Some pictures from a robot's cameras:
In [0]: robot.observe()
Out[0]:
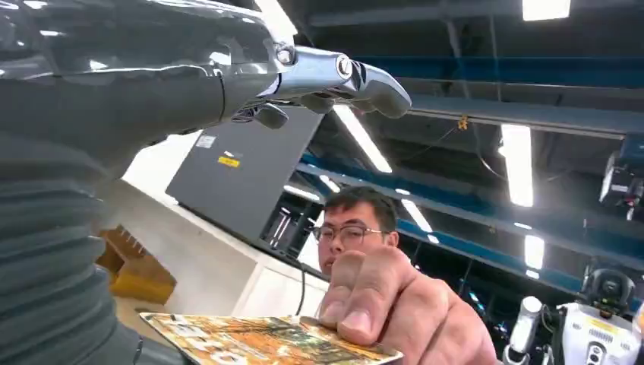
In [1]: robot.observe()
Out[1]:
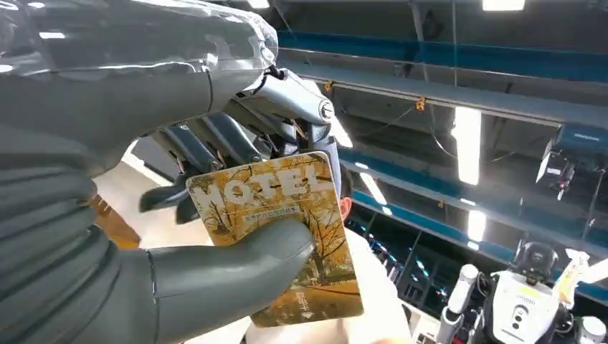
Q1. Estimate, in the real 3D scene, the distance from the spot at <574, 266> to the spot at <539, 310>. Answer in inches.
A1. 11.4

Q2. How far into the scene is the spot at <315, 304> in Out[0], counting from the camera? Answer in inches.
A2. 23.9

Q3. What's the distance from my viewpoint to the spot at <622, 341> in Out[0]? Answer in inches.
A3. 56.7

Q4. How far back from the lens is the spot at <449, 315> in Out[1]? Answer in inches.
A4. 68.8

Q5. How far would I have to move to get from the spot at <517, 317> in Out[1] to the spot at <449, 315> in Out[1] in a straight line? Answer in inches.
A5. 13.1

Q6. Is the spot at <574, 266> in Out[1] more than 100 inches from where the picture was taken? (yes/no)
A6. No

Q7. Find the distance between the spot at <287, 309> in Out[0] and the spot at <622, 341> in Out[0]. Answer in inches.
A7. 67.7

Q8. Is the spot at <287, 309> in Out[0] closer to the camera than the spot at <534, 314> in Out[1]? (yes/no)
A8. Yes

